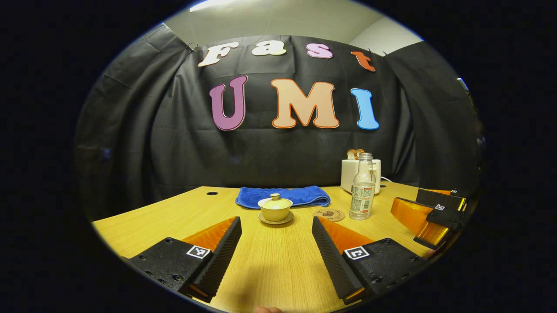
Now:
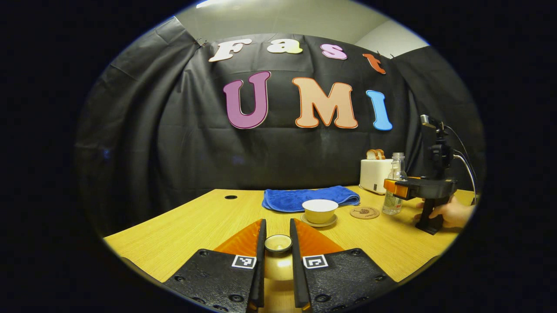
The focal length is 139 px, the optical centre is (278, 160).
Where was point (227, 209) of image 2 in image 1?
[204, 203]
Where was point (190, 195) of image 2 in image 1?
[179, 191]
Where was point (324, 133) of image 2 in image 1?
[302, 133]
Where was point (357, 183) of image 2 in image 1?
[338, 184]
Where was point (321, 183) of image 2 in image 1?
[300, 183]
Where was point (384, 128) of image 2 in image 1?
[369, 127]
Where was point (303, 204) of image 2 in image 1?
[259, 201]
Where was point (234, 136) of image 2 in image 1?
[218, 137]
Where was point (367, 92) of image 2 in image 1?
[352, 90]
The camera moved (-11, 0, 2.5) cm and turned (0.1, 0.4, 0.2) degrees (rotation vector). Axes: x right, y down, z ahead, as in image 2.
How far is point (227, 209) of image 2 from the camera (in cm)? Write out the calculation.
Match in image 1: (204, 203)
Lens distortion: too large to triangulate
Depth by eye ≈ 41.3 cm
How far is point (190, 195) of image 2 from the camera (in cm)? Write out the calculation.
Match in image 1: (179, 191)
Lens distortion: too large to triangulate
Depth by eye ≈ 61.1 cm
